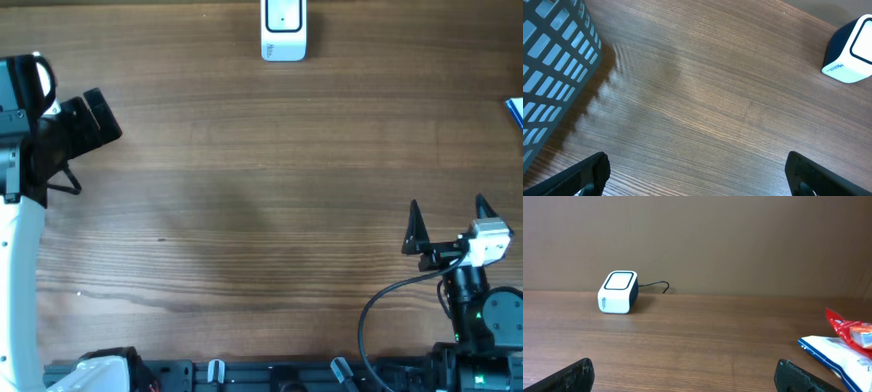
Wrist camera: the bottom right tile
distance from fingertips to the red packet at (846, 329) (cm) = 37.2
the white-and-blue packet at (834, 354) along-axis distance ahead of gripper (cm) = 18.4
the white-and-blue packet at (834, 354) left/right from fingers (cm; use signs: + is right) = +25.8
